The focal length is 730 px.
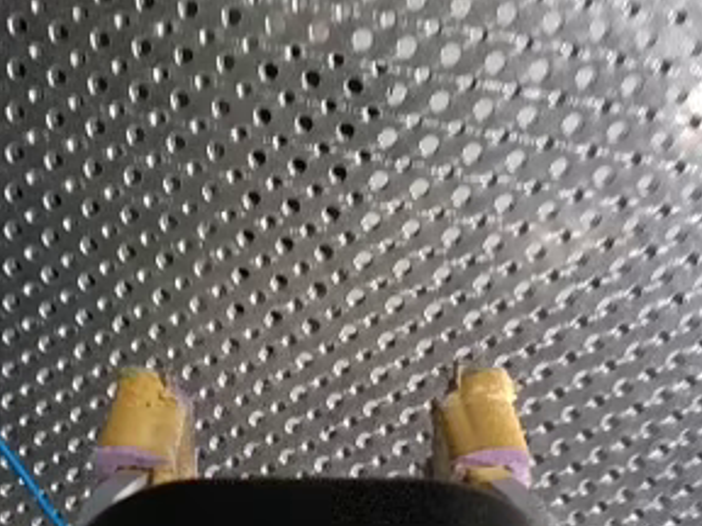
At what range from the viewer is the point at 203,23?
0.34 metres

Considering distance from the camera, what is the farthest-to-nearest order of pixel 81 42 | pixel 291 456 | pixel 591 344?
pixel 291 456, pixel 591 344, pixel 81 42

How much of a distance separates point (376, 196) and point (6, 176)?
0.611 feet

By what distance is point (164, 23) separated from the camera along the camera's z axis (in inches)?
13.27

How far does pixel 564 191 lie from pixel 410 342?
10.4cm

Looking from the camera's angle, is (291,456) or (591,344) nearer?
(591,344)

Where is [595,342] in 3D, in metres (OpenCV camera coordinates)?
(0.122, 0.040, 0.376)

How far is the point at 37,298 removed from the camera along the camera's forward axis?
0.38 meters

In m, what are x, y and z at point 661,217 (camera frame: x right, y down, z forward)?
(0.144, -0.021, 0.352)

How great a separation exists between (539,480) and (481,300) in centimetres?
10.9

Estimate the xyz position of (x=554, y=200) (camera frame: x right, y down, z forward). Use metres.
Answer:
(0.095, -0.029, 0.352)

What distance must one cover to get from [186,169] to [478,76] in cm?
14.4

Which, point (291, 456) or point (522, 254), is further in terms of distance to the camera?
point (291, 456)

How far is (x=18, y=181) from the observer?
363 mm

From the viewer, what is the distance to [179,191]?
1.182ft

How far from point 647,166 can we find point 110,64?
0.826 feet

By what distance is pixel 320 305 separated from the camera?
1.227 ft

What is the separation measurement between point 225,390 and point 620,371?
20.4 cm

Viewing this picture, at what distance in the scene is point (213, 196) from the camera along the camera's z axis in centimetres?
36.3

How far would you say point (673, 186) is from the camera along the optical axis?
1.139 ft

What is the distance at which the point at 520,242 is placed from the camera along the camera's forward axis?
0.36m

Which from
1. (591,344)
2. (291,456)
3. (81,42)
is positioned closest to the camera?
(81,42)
